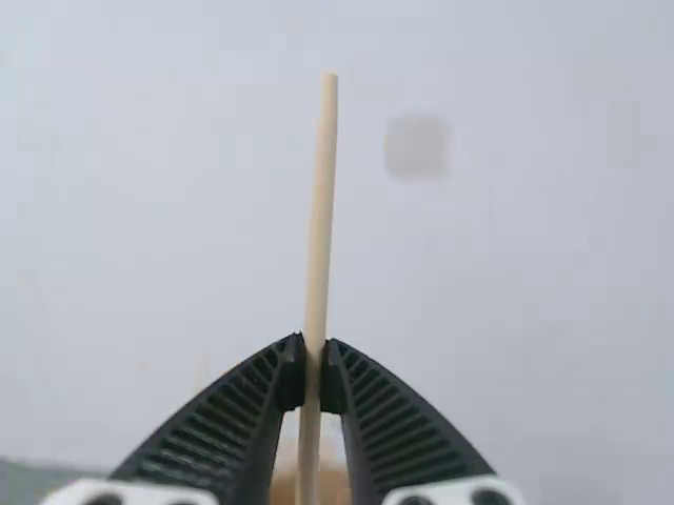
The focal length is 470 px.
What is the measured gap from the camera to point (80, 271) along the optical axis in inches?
22.45

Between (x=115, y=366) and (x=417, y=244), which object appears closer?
(x=417, y=244)

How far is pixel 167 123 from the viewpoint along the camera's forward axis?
51.5 centimetres

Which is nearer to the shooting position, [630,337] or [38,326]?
[630,337]

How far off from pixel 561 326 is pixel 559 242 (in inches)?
3.50

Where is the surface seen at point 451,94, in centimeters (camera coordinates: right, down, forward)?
(10.1, -15.5, 46.4)

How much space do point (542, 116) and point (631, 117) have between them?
7.8cm

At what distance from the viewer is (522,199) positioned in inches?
18.63

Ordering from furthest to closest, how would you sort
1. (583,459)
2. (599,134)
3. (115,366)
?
(115,366) > (583,459) > (599,134)

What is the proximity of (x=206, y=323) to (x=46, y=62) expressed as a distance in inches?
13.18

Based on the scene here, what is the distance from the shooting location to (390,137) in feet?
1.58

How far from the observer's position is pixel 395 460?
8.3 centimetres

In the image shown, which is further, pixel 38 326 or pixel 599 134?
pixel 38 326

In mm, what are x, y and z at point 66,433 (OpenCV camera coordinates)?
(-368, 237, 622)

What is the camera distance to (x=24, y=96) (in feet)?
1.73

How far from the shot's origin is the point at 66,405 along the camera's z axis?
613 millimetres

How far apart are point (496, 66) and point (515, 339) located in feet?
0.90

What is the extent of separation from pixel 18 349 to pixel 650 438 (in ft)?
2.46

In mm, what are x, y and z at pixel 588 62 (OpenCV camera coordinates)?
(220, -175, 437)

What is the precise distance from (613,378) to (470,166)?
26.6 cm

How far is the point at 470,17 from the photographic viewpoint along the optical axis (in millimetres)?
445

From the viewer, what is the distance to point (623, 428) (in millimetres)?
502

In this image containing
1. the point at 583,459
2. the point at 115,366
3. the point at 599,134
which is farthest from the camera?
the point at 115,366
